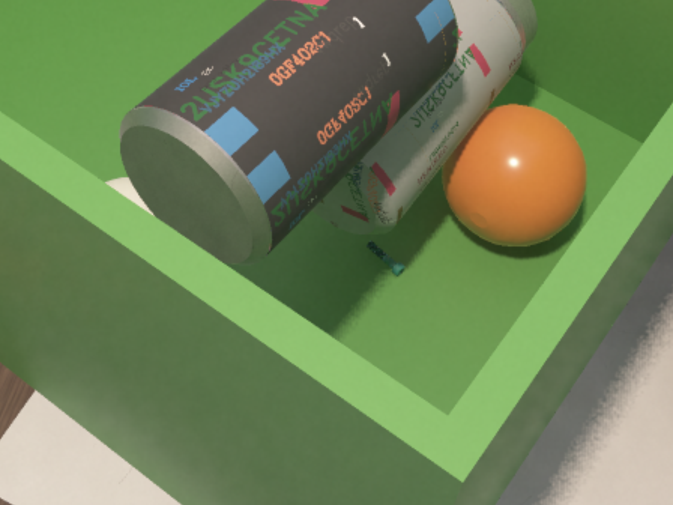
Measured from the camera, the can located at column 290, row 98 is 32.7 centimeters away.
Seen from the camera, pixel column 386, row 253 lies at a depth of 49.6 centimeters.
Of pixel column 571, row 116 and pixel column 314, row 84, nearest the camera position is pixel column 314, row 84.
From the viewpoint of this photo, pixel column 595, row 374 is 47.0 centimeters away.
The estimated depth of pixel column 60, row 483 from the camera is 43.7 centimeters.
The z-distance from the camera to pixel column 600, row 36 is 50.0 centimeters.
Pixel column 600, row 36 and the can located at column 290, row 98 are 23.3 centimeters apart.
